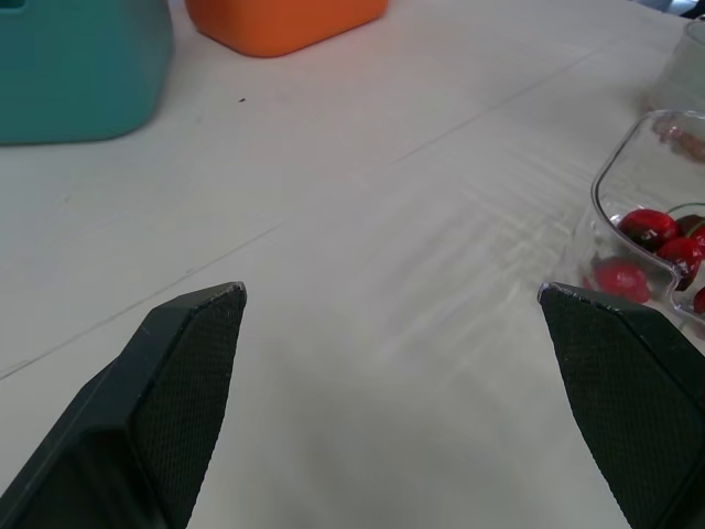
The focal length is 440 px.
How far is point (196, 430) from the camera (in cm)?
7.2
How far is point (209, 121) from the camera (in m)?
0.36
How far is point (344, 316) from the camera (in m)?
0.24
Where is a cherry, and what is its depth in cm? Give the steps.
Pixel: (650, 228)
Edge pixels: (631, 211), (667, 242)
Span in pixels = √((667 − 631)² + (242 − 211)²) = 48 px
True span ≈ 2.8 cm
Distance from the camera = focal length × true span ÷ span in pixels = 440 × 2.8 ÷ 48 = 25.7 cm
